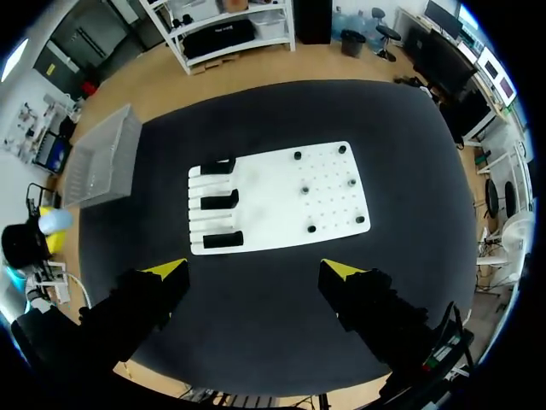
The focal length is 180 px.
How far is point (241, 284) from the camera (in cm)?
26.4
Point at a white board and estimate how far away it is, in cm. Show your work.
Position in the image: (274, 213)
Endpoints: (267, 152), (282, 247)
Apparent span = √((282 - 267)² + (247 - 152)²) = 96 px
Actual span ≈ 15.8 cm
Distance from the camera = focal length · actual span / apparent span = 180 · 15.8 / 96 = 29.6 cm
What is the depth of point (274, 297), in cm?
25.2
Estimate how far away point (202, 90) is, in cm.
138.9
